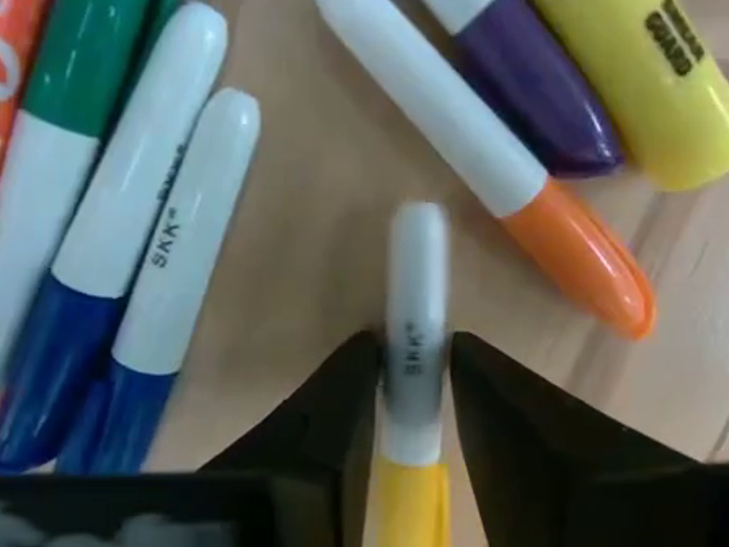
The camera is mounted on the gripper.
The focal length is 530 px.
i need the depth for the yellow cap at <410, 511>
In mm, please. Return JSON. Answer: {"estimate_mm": 109}
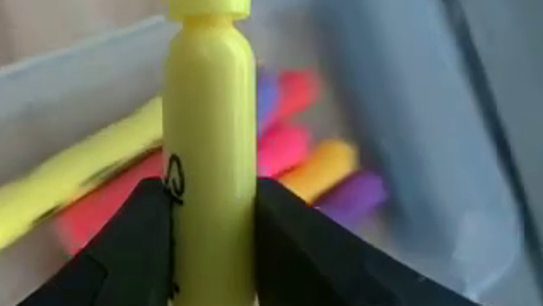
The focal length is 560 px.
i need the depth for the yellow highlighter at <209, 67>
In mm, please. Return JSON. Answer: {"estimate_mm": 92}
